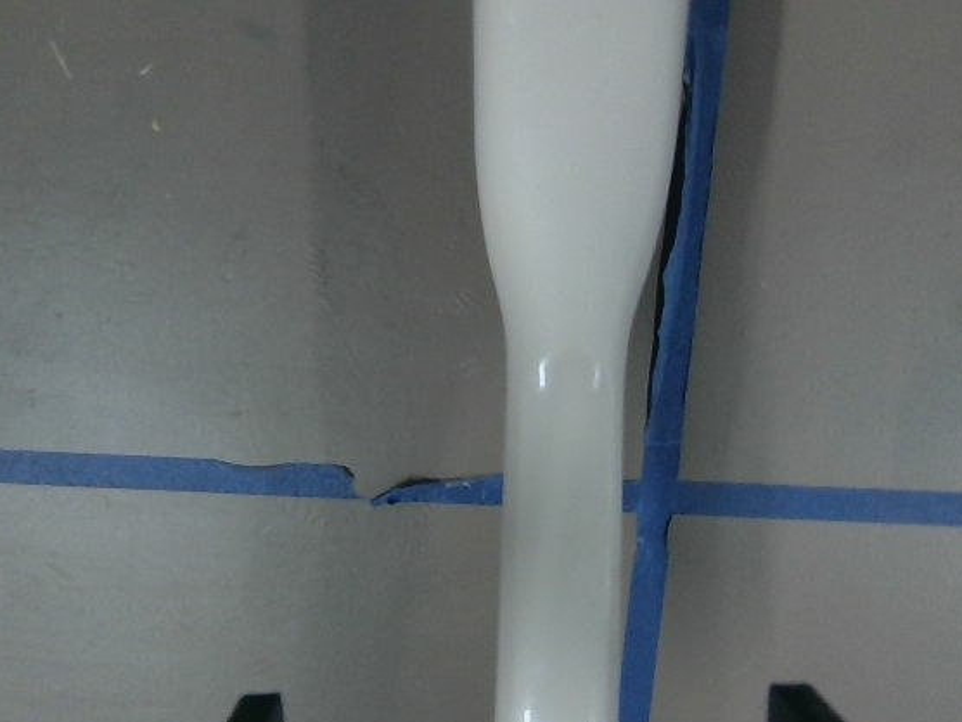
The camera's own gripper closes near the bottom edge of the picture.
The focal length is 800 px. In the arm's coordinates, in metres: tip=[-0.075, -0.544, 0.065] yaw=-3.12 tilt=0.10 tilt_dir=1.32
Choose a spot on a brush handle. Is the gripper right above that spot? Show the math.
Brush handle: at (578, 78)
Where the gripper would land: (520, 707)
Gap right in the picture ~ 0.012 m
Gap up in the picture ~ 0.119 m
Picture right, in the arm's axes = (cos(yaw), sin(yaw)) = (cos(-3.12), sin(-3.12)) = (-1.000, -0.022)
Picture up, in the arm's axes = (-sin(yaw), cos(yaw)) = (0.022, -1.000)
Move = gap right * picture right + gap up * picture up = 0.012 * (-1.000, -0.022) + 0.119 * (0.022, -1.000) = (-0.009, -0.119) m
New position = tip + move = (-0.075, -0.544) + (-0.009, -0.119) = (-0.084, -0.663) m
Length of the move = sqrt((-0.009)**2 + (-0.119)**2) = 0.119 m
Lined up (within 0.02 m)? 0.119 >= 0.02, so no
